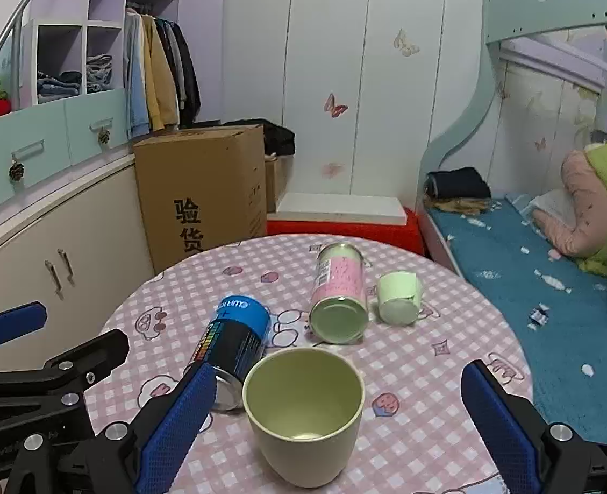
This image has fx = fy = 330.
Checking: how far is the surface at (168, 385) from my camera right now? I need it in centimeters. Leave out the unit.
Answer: 31.7
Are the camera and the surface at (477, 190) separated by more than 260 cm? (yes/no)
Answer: no
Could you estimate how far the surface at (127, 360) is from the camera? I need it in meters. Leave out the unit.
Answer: 0.345
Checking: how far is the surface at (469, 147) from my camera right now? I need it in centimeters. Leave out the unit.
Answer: 160.6
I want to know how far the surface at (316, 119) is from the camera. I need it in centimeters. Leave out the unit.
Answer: 167.2
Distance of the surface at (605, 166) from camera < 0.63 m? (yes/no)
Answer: no
